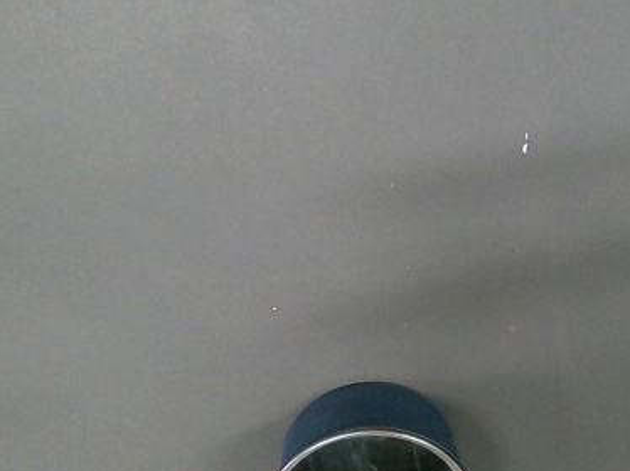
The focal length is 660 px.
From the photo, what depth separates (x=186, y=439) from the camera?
0.593 m

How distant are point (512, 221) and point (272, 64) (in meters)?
0.221

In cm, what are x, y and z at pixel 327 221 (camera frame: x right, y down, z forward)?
(1.1, -1.1, 52.7)

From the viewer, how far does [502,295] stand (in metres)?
0.535

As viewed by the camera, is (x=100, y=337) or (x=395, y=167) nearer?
(x=395, y=167)

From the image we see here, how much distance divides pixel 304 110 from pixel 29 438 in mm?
382

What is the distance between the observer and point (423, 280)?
0.536 metres

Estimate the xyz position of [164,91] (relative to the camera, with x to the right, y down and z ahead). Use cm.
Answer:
(-10.8, -10.4, 50.6)

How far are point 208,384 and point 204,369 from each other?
0.015 meters

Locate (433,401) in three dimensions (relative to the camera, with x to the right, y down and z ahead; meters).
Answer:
(0.106, 0.149, 0.567)

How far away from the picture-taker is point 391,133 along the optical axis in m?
0.504

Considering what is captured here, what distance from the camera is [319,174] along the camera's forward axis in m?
0.516

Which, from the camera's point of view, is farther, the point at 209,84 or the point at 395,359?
the point at 395,359

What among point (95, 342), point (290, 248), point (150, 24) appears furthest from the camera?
point (95, 342)

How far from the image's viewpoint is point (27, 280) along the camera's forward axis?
0.556 m

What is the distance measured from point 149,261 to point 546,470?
407mm

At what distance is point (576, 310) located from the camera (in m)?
0.535

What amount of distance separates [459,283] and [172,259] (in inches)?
9.21

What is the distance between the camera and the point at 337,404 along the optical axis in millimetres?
543

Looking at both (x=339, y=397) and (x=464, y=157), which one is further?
(x=339, y=397)

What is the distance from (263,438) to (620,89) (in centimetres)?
42.0

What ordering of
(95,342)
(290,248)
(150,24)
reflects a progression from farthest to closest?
(95,342)
(290,248)
(150,24)

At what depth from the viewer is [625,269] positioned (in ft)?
1.713
